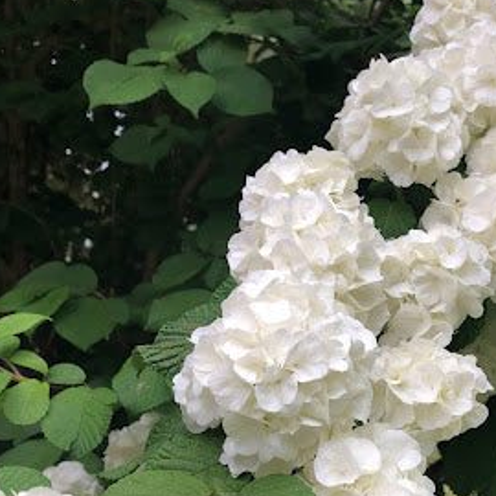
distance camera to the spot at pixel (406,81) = 59.1 centimeters
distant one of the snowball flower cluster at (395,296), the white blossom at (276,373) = The snowball flower cluster
